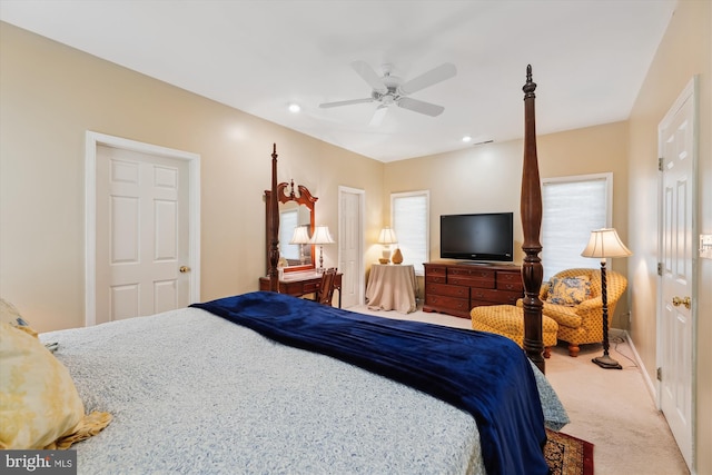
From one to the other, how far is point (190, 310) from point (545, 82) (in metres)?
3.65

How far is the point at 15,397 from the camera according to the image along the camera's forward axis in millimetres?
698

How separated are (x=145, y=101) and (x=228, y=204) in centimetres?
118

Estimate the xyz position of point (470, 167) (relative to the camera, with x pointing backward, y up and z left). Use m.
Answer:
(-5.10, 1.15, -1.87)

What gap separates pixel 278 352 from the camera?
56.0 inches

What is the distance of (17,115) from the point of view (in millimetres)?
2193

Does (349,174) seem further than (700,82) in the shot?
Yes

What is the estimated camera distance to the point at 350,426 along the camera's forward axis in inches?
33.6

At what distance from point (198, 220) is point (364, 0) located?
8.02 feet

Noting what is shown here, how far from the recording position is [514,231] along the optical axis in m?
4.68

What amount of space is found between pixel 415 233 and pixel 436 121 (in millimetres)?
2259

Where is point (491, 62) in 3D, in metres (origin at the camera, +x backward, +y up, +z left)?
(-2.63, 1.47, -1.14)

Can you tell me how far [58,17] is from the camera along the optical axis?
2105mm

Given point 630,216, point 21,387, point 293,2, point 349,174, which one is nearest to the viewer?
point 21,387

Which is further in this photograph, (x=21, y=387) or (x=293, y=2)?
(x=293, y=2)

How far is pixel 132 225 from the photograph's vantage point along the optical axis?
111 inches

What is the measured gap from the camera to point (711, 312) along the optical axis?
1409mm

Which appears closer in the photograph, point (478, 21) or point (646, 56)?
point (478, 21)

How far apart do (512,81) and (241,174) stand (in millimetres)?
2958

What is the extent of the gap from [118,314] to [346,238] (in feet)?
10.6

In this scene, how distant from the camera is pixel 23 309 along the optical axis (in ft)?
7.28

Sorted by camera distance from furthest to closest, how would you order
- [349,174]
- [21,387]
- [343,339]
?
[349,174] → [343,339] → [21,387]

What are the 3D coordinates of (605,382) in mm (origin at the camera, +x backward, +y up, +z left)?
(-2697, -1252, -2162)
